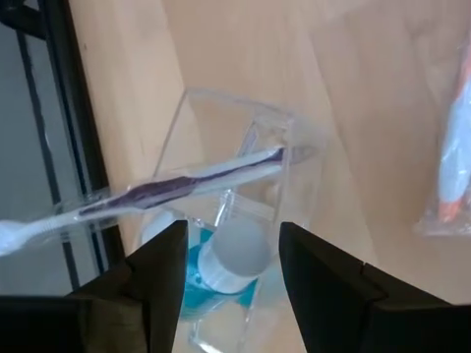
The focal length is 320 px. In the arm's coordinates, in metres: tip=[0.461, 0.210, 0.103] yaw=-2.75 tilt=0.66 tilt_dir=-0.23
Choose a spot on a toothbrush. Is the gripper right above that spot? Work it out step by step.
Toothbrush: at (470, 106)
Spot straight below the gripper: (309, 212)
Offset right in the picture ≈ 0.078 m
Offset up in the picture ≈ 0.055 m
Picture right, in the arm's axes = (cos(yaw), sin(yaw)) = (cos(-2.75), sin(-2.75)) = (-0.924, -0.382)
Picture up, in the arm's axes = (-sin(yaw), cos(yaw)) = (0.382, -0.924)
Move = offset right × picture right + offset up × picture up = 0.078 × (-0.924, -0.382) + 0.055 × (0.382, -0.924) = (-0.051, -0.081) m
Target = tip + move = (0.461, 0.210) + (-0.051, -0.081) = (0.410, 0.129) m
Length of the move = √((-0.051)² + (-0.081)²) = 0.096 m
Lined up (within 0.02 m)? 0.096 ≥ 0.02, so no
